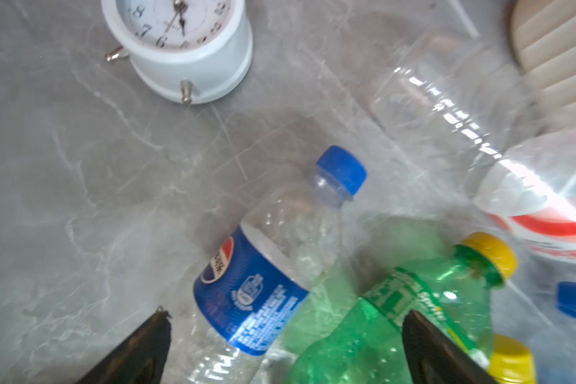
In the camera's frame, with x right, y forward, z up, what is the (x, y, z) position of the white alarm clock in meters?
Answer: -0.070, 0.153, 0.100
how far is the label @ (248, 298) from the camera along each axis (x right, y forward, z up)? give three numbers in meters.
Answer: -0.020, 0.126, -0.054
